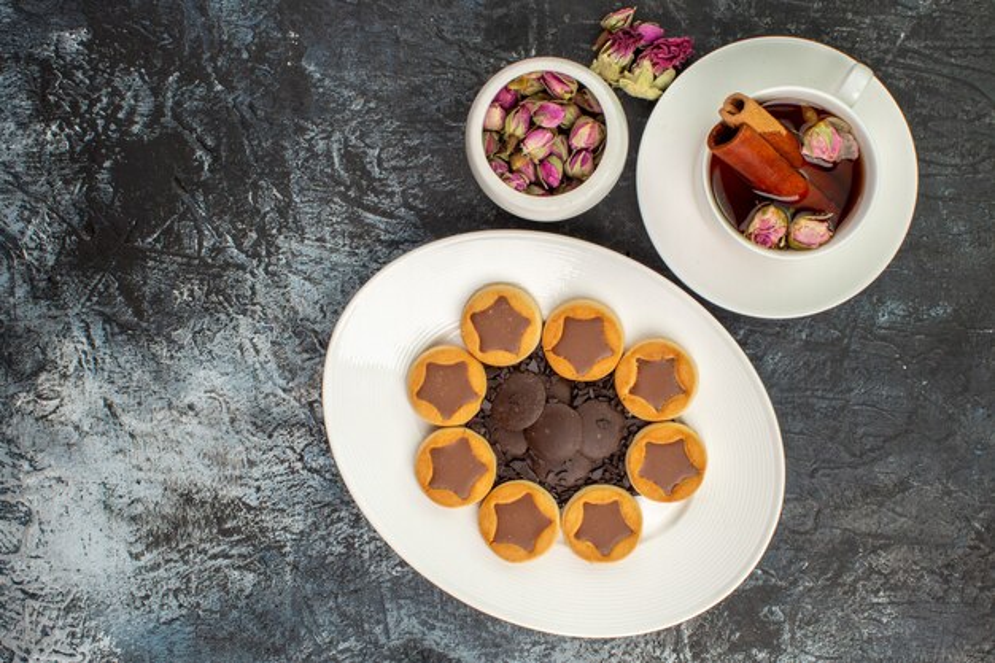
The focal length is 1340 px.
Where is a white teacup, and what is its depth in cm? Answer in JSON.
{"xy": [862, 135], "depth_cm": 66.9}
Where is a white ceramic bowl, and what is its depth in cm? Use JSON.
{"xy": [558, 201], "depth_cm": 70.2}
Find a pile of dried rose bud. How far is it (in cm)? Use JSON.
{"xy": [544, 134], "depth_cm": 70.9}
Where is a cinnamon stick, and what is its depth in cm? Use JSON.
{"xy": [757, 162], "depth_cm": 66.3}
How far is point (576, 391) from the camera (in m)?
0.75
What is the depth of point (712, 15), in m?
0.75
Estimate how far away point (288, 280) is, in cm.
77.5
